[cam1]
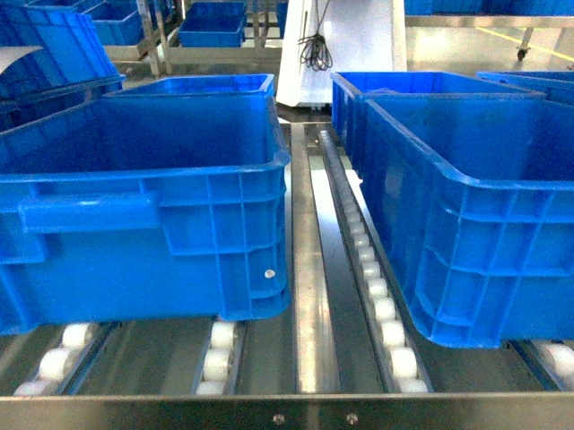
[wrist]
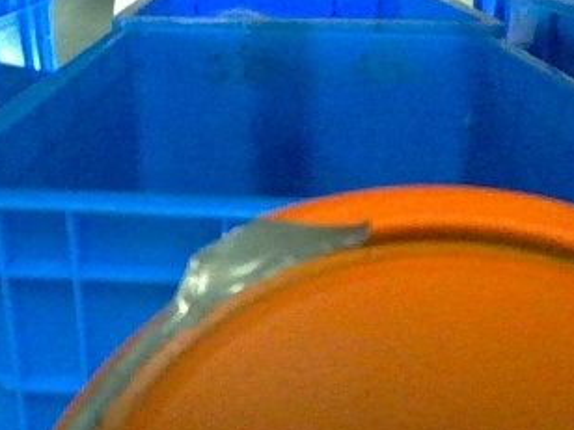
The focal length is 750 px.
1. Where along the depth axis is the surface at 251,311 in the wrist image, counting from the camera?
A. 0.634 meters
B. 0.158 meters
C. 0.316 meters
B
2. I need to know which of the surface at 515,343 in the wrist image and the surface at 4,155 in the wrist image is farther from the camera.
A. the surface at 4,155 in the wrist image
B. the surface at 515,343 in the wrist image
A
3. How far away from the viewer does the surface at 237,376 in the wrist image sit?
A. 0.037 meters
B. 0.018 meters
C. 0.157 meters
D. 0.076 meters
C
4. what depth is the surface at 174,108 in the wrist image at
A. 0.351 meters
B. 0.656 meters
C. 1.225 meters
B
